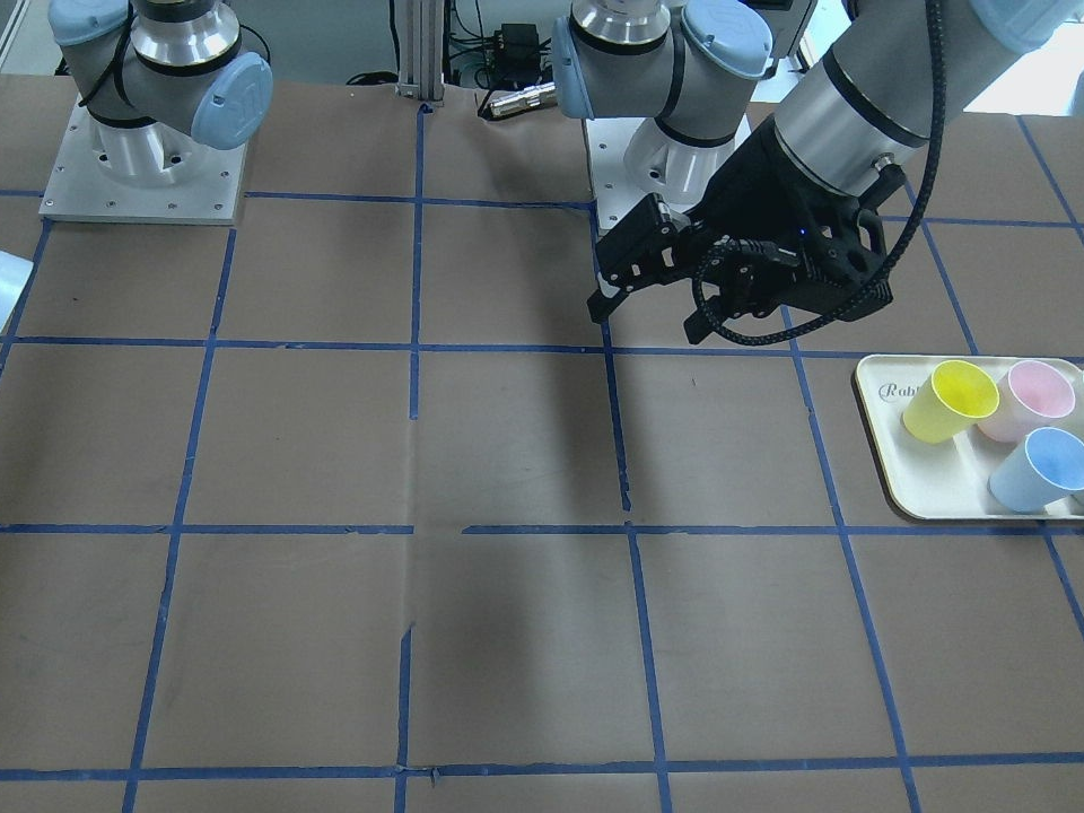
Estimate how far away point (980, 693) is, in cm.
79.6
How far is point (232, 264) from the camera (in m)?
1.021
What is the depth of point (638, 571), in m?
0.838
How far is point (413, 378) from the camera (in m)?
0.945
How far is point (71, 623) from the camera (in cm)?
78.8
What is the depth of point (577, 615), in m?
0.812
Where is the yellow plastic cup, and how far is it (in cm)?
(955, 394), 92.1 cm
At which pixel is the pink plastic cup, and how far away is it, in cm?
(1031, 394), 92.1 cm
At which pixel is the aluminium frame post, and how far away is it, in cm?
(421, 23), 109.3 cm
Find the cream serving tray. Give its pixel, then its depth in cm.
(950, 479), 90.7 cm
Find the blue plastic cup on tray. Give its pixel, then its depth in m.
(1048, 464), 0.873 m
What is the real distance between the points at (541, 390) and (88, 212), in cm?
64.5
